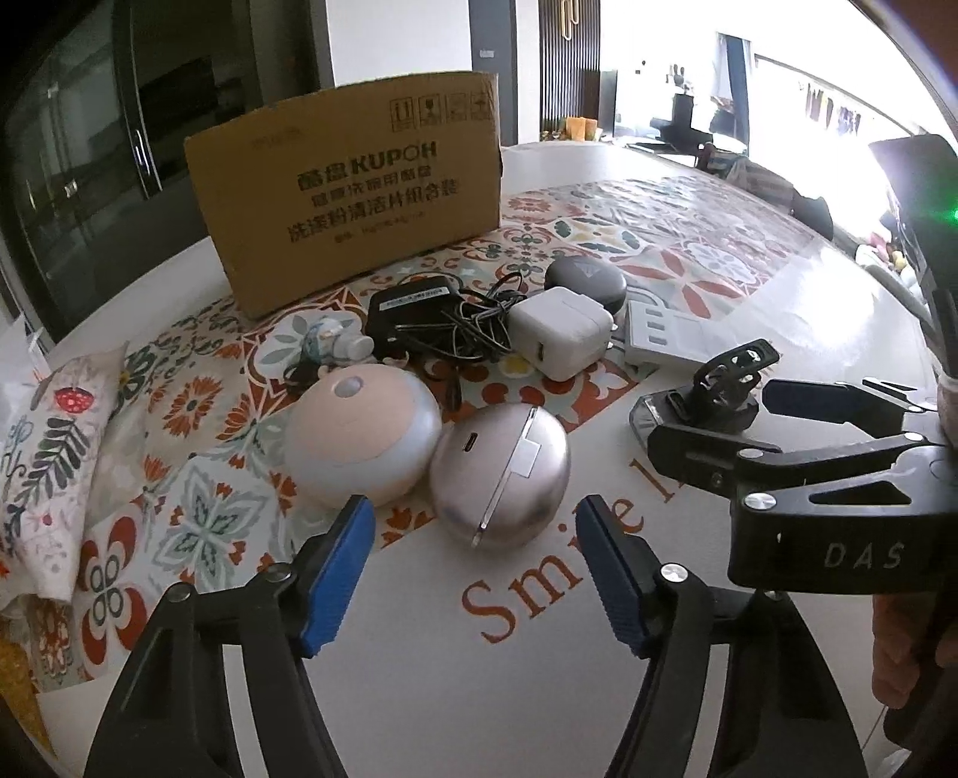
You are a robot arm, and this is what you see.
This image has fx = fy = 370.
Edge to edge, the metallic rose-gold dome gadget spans 0.053 m.
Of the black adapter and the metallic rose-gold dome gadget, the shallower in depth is the metallic rose-gold dome gadget.
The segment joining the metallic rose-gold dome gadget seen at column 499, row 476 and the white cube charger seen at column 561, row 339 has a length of 0.080 m.
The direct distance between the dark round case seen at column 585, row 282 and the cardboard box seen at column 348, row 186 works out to 0.172 m.
